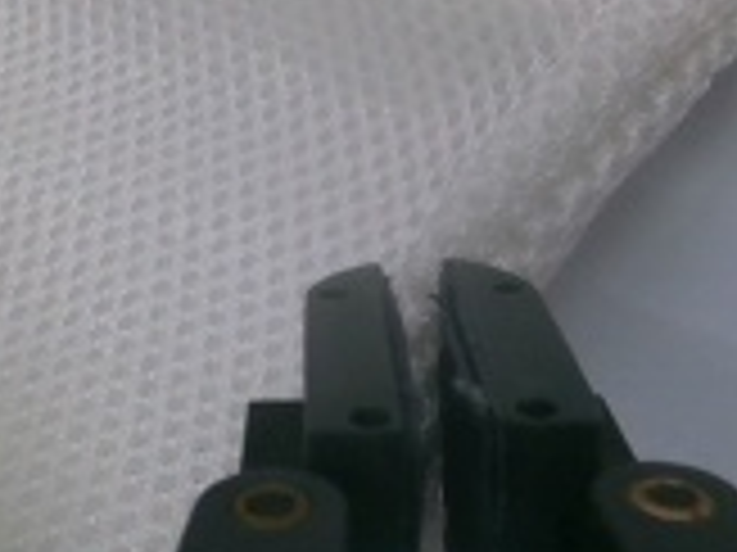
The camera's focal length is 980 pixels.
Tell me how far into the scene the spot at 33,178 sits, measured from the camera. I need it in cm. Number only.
15.9
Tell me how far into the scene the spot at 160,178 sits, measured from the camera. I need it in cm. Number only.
15.6
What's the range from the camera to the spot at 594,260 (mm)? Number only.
142
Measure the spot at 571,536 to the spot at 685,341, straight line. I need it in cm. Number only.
6.9
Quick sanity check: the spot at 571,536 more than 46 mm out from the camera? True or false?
true
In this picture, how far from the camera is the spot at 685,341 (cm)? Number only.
13.8
